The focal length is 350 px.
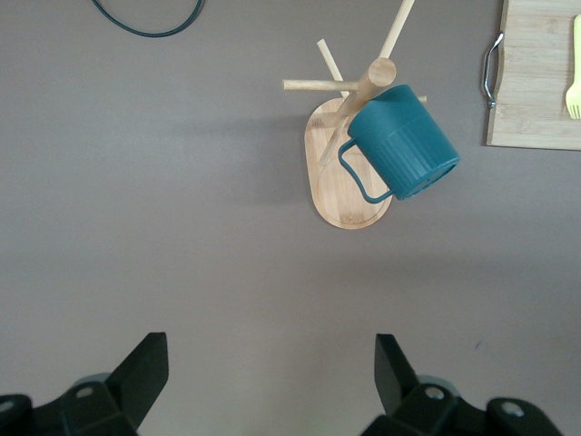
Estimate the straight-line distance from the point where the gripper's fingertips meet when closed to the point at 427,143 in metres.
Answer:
0.253

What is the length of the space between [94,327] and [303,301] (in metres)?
0.385

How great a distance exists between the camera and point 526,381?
65.4 centimetres

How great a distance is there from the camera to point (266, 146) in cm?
59.4

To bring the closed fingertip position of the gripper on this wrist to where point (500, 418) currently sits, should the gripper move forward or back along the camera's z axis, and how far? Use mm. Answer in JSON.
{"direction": "back", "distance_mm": 72}

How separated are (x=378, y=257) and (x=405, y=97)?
0.335m

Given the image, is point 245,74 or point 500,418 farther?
point 245,74

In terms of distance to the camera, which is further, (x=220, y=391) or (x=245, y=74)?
(x=220, y=391)

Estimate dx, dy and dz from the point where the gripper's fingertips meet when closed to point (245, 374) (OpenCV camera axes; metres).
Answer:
(-0.079, 0.222, 0.488)

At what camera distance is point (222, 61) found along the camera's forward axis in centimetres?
57.5

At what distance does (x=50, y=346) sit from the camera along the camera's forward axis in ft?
2.113

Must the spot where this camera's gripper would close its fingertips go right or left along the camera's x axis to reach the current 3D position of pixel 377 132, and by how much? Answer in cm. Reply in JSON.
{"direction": "right", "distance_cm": 9.2}

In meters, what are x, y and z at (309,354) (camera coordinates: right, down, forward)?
(0.029, 0.245, 0.647)

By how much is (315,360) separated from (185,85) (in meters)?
0.533

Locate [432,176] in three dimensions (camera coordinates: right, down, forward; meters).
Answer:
(0.138, -0.045, 0.349)

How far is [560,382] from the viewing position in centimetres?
65.4

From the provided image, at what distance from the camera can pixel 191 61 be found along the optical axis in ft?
1.888

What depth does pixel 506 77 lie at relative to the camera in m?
0.563

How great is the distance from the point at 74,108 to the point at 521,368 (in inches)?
36.22

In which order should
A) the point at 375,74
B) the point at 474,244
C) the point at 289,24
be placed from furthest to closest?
the point at 474,244
the point at 289,24
the point at 375,74

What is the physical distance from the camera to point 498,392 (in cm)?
65.8

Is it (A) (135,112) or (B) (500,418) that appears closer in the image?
(B) (500,418)

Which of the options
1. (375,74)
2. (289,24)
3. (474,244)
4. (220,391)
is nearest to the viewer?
(375,74)

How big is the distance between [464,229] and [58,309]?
0.741 m

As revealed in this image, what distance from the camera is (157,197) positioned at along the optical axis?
1.987ft

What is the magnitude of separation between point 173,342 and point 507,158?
0.674 m

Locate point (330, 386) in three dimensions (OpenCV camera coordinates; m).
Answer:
(0.070, 0.308, 0.656)
